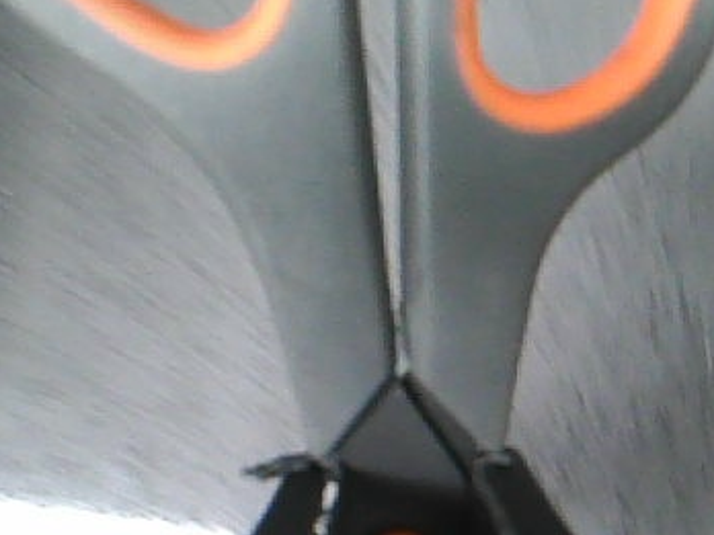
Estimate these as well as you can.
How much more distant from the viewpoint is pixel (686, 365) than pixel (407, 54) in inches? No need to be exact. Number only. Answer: 7
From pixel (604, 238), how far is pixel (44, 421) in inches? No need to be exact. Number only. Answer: 7
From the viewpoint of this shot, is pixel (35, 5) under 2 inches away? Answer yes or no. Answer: no
